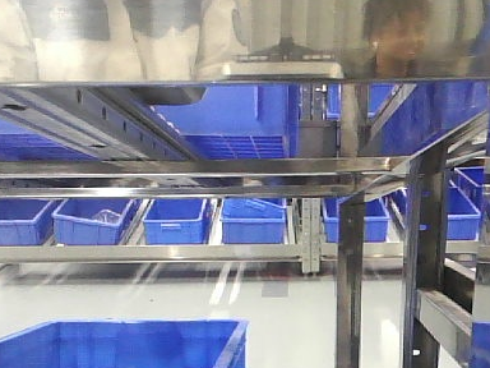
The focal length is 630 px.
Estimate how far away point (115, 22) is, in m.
0.19
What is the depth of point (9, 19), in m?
0.19
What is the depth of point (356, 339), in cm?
104.8
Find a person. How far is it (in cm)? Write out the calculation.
Pixel: (394, 32)
Endpoints: (362, 28), (424, 49)
Apparent span = √((424 - 362)² + (49 - 28)²) = 65 px
True span ≈ 2.0 cm
Depth = focal length · true span / apparent span = 630 · 2.0 / 65 = 19.4 cm
